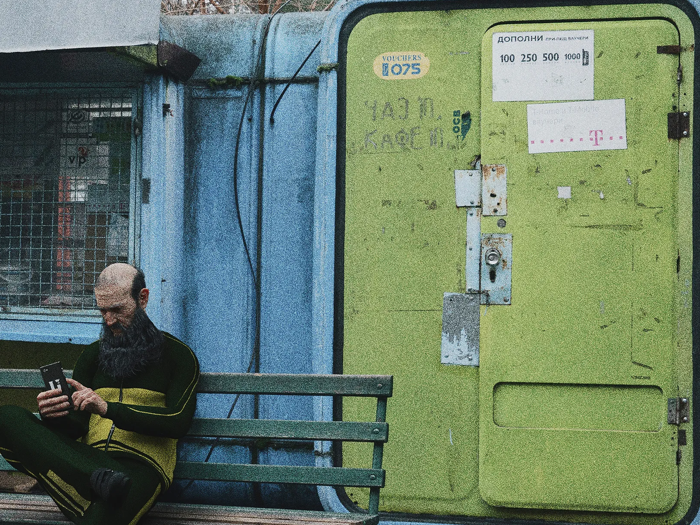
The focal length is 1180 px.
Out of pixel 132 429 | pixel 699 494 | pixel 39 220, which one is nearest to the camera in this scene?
pixel 132 429

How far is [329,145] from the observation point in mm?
5447

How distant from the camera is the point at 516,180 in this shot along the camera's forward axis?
5.26m

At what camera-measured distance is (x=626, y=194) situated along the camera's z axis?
17.0ft

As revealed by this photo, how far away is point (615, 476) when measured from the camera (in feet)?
17.0

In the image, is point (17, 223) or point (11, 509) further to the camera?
point (17, 223)

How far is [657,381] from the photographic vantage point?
203 inches

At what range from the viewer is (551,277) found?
5.22 m

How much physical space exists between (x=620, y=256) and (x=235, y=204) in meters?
1.90

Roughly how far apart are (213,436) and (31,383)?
2.75 ft

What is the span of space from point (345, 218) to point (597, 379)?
132 cm

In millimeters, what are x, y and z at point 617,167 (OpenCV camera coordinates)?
(1138, -406, 5184)

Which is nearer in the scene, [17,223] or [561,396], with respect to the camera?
[561,396]

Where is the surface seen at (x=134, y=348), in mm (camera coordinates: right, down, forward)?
(-778, 311, 4212)

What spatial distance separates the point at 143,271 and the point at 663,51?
2.63 m

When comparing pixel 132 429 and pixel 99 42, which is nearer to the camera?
pixel 132 429

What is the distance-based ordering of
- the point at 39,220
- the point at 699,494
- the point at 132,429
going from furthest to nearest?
the point at 39,220
the point at 699,494
the point at 132,429

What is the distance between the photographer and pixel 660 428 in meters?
5.16

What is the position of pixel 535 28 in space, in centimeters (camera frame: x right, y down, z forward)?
(81, -103, 525)

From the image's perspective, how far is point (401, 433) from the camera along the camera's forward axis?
17.6ft

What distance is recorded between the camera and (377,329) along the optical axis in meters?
5.40

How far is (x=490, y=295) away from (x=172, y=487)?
5.45 ft

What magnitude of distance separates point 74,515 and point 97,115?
261 centimetres
